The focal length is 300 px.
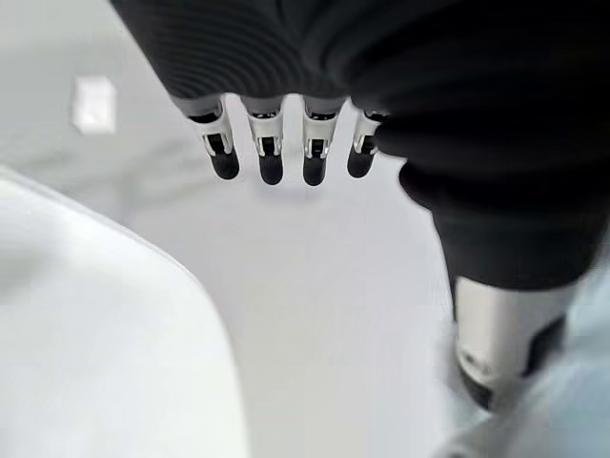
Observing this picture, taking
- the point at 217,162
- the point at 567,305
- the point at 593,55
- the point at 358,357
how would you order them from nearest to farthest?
the point at 593,55, the point at 567,305, the point at 217,162, the point at 358,357

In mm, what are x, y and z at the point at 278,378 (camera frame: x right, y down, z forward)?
(-68, 275, 622)

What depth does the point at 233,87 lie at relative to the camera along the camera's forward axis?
0.085 metres

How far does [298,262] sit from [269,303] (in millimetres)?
114

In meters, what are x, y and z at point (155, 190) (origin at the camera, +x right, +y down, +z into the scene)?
(-0.371, -0.133, 0.714)

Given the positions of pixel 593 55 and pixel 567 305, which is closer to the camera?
pixel 593 55

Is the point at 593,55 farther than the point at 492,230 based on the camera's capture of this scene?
No

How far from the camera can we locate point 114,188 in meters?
0.710

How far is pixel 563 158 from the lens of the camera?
0.199 feet

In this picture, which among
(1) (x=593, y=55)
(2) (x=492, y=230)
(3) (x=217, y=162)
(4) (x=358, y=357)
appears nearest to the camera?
(1) (x=593, y=55)

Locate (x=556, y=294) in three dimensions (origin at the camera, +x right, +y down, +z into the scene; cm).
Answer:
(7.4, 1.5, 9.0)

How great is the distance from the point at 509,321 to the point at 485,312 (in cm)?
1.1

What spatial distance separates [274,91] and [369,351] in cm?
64.2

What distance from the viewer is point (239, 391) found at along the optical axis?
587 mm

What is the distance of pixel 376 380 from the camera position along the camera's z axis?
0.634m

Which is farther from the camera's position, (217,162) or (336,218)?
(336,218)

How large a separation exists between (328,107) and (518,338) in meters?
0.174

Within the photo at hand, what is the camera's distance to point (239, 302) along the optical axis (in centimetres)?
65.1

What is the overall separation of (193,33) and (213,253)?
647 millimetres

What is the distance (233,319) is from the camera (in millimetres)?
635

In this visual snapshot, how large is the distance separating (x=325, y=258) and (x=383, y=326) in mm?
201

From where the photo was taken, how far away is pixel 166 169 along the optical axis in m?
0.732

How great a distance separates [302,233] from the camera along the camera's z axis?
0.710 metres
